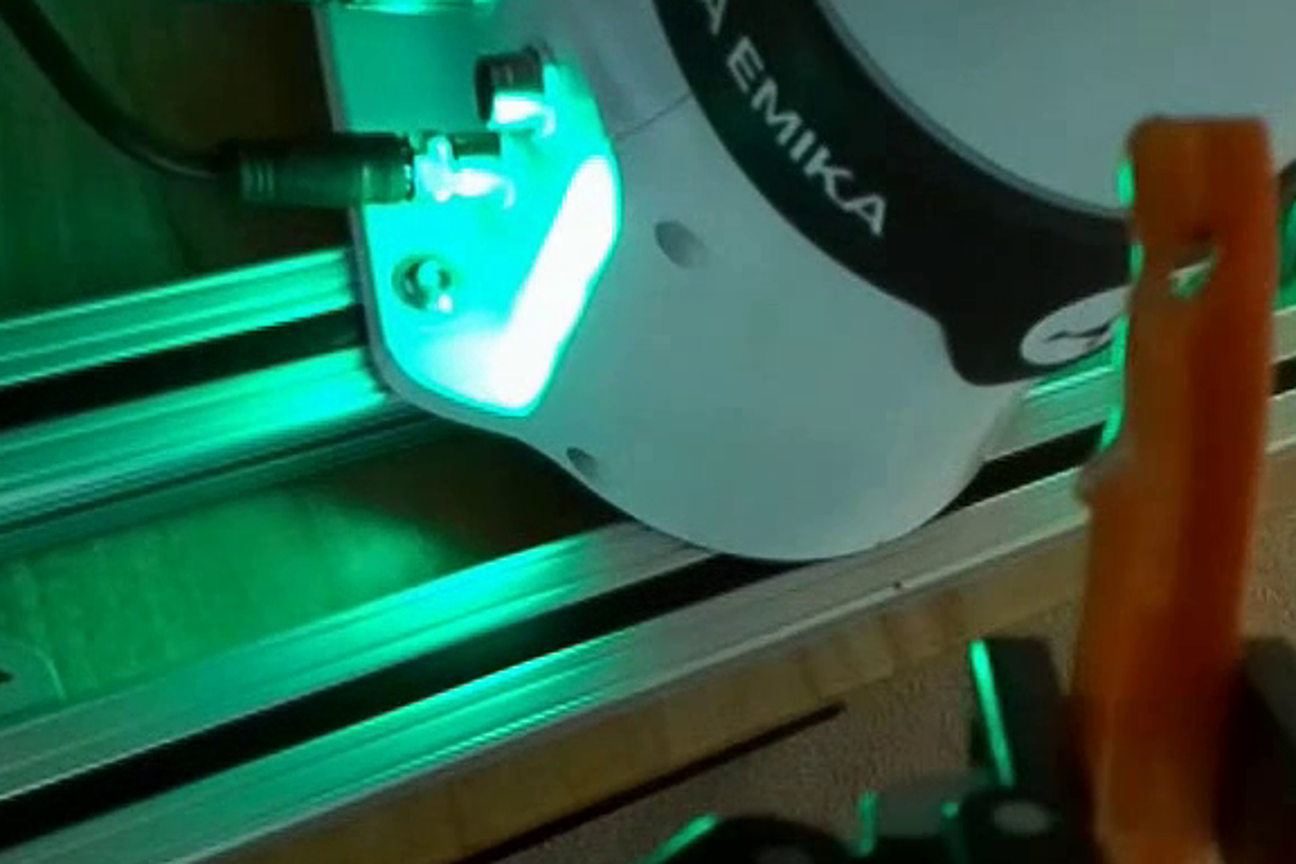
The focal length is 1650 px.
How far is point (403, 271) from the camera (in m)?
0.35
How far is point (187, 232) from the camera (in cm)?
37.9
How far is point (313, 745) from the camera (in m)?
0.32
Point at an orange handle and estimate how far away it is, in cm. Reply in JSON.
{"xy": [1180, 464], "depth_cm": 15.4}
